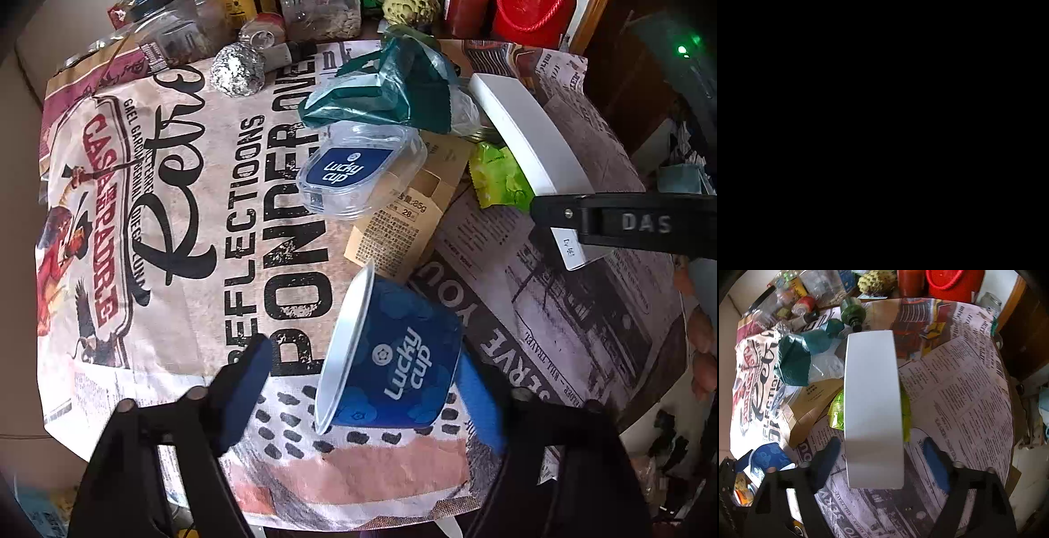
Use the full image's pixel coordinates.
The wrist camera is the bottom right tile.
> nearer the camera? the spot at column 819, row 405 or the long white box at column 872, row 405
The long white box at column 872, row 405
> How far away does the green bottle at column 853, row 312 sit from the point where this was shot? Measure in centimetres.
14.8 cm
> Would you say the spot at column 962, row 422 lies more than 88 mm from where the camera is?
Yes
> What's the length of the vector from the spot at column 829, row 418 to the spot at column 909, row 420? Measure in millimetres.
97 mm
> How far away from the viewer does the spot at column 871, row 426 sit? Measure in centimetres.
10.4 cm
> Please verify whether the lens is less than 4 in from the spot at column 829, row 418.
No
